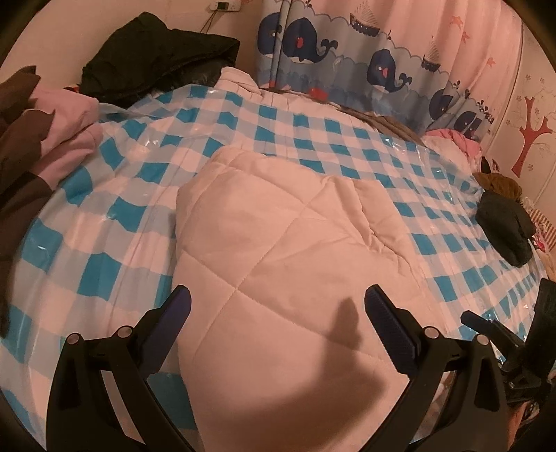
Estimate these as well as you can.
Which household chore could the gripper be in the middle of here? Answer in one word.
Laundry
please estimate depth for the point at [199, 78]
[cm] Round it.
46 centimeters
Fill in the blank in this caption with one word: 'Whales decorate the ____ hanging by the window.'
Curtain
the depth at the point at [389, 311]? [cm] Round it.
8 centimeters
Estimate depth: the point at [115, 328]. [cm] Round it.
14 centimeters
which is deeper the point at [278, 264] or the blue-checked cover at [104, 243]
The blue-checked cover
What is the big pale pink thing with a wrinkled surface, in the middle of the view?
It is a crumpled piece of soft fabric, possibly a garment.
